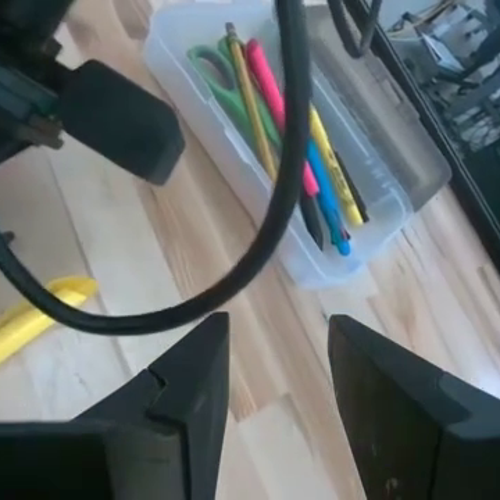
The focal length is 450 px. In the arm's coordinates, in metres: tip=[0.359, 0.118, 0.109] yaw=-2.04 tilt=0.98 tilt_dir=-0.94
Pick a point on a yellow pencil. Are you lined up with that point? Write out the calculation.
Yellow pencil: at (245, 84)
Where the gripper would land if it went straight down: (102, 402)
Offset right in the image ≈ 0.072 m
Offset up in the image ≈ 0.233 m
Image right, in the arm's axes = (cos(yaw), sin(yaw)) = (cos(-2.04), sin(-2.04)) = (-0.452, -0.892)
Image up, in the arm's axes = (-sin(yaw), cos(yaw)) = (0.892, -0.452)
Move = offset right * image right + offset up * image up = 0.072 * (-0.452, -0.892) + 0.233 * (0.892, -0.452) = (0.175, -0.170) m
Target = tip + move = (0.359, 0.118) + (0.175, -0.170) = (0.534, -0.052) m
Distance to move = sqrt(0.175^2 + (-0.170)^2) = 0.244 m
Lined up (within 0.02 m)? 0.244 >= 0.02, so no
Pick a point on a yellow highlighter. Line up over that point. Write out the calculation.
Yellow highlighter: at (22, 324)
Where the gripper would land if it went straight down: (102, 402)
Offset right in the image ≈ -0.041 m
Offset up in the image ≈ 0.026 m
Image right, in the arm's axes = (cos(yaw), sin(yaw)) = (cos(-2.04), sin(-2.04)) = (-0.452, -0.892)
Image up, in the arm's axes = (-sin(yaw), cos(yaw)) = (0.892, -0.452)
Move = offset right * image right + offset up * image up = -0.041 * (-0.452, -0.892) + 0.026 * (0.892, -0.452) = (0.042, 0.025) m
Target = tip + move = (0.359, 0.118) + (0.042, 0.025) = (0.401, 0.143) m
Distance to move = sqrt(0.042^2 + 0.025^2) = 0.049 m
Lined up already (within 0.02 m)? 0.049 >= 0.02, so no
